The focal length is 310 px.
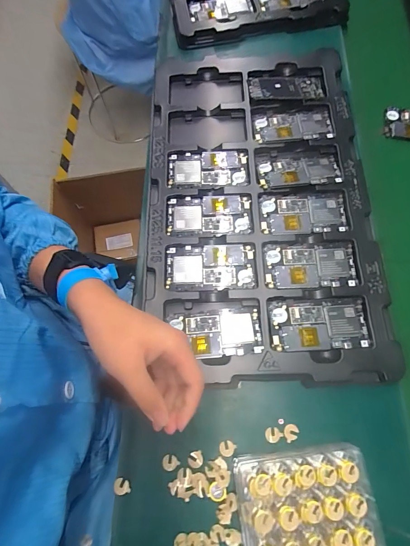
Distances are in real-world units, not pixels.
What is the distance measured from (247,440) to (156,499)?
7.73 inches

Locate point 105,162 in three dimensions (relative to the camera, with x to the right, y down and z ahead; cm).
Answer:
(-45.0, -50.3, 139.5)

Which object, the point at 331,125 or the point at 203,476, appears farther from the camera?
the point at 331,125

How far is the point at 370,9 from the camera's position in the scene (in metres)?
0.621

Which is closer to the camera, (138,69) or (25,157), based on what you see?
(138,69)

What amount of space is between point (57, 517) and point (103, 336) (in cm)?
19.2

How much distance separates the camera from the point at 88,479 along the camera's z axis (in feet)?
1.470

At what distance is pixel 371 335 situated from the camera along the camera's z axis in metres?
0.401

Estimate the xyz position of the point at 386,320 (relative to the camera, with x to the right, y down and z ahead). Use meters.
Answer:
(0.241, 0.063, 0.408)

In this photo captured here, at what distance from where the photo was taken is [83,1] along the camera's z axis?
0.873 metres

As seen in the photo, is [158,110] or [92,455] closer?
[92,455]

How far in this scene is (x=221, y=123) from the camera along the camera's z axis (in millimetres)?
530

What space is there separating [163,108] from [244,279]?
33.2 centimetres

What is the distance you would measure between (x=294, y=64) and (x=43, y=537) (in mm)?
735

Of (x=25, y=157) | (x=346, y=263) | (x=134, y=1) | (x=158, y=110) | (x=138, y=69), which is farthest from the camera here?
(x=25, y=157)

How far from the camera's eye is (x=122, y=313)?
0.309m

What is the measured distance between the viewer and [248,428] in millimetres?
385

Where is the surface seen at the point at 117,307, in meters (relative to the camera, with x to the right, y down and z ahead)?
(-0.089, 0.035, 0.312)

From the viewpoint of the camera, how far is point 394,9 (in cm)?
62.3

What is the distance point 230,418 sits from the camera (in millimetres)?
389

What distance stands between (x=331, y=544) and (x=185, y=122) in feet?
1.991

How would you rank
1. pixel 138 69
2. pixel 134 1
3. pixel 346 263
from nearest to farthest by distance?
pixel 346 263
pixel 134 1
pixel 138 69

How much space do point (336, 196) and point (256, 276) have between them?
17.6cm
